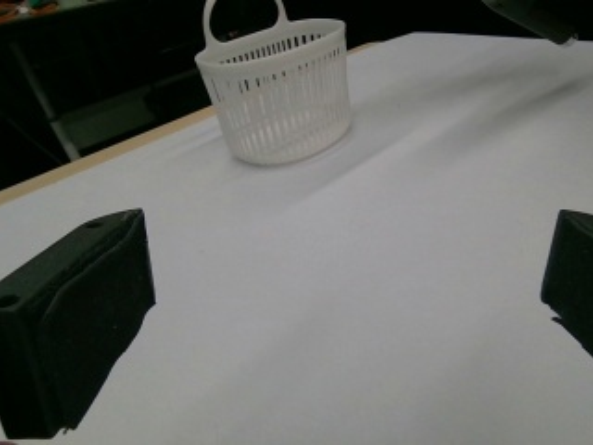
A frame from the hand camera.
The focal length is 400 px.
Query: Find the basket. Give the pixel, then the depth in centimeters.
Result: 280,88, 32 centimetres
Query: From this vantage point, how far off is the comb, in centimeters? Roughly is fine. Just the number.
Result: Not in the image.
